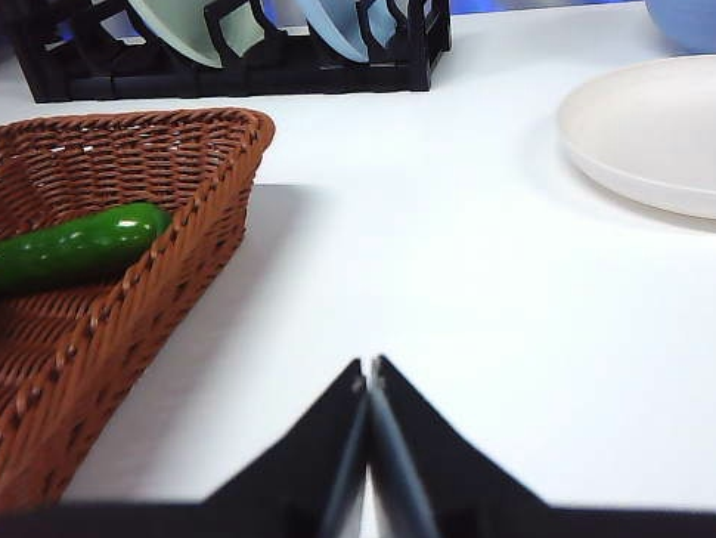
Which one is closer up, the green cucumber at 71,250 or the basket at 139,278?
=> the basket
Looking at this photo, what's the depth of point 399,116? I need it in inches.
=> about 21 in
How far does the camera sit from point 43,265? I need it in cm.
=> about 34 cm
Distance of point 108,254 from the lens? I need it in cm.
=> about 34 cm
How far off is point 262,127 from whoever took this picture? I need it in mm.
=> about 369 mm
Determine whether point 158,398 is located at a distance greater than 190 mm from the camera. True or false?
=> true
